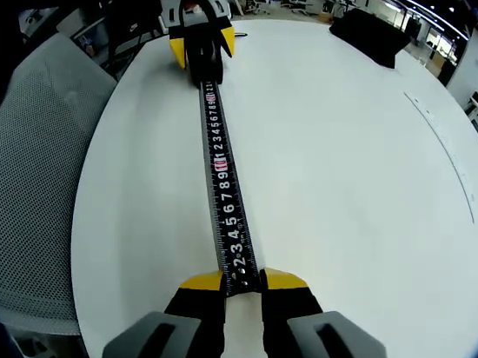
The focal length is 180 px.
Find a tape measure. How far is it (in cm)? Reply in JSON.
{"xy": [232, 236], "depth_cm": 13.0}
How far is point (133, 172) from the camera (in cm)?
17.3
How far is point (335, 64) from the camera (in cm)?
25.7
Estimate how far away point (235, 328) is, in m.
0.106
